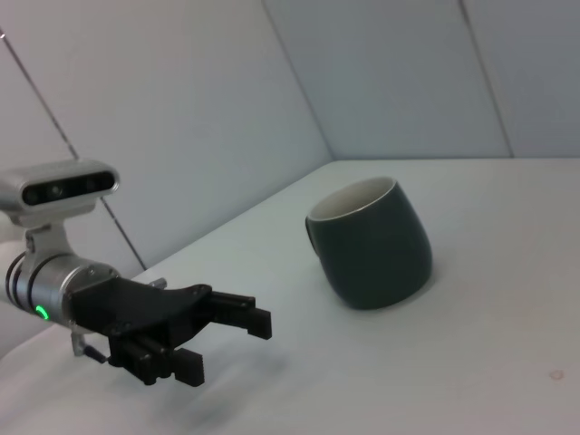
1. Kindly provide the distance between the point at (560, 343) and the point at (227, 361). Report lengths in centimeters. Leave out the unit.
27.4
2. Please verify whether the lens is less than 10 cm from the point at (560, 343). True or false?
False
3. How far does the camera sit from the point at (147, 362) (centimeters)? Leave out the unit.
34.6
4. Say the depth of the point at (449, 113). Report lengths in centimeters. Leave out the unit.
67.7
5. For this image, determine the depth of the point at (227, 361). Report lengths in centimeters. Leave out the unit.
48.9
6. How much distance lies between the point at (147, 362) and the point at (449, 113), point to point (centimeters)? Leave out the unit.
48.7
